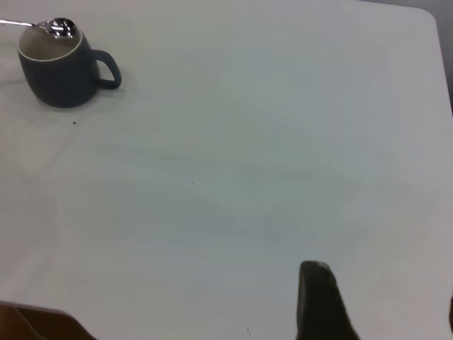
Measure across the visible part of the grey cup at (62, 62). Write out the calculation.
Actual span ≈ 9.0 cm
Endpoints: (26, 79), (91, 49)
Apparent span = √((91 − 26)² + (79 − 49)²) = 72 px
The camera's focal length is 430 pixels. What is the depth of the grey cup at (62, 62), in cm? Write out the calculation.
Depth = focal length × actual span ÷ apparent span = 430 × 9.0 ÷ 72 = 53.8 cm
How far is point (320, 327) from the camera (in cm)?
9.0
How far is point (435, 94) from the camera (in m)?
0.615
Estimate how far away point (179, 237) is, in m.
0.494
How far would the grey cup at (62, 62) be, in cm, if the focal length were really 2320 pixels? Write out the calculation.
Depth = focal length × actual span ÷ apparent span = 2320 × 9.0 ÷ 72 = 290.0 cm
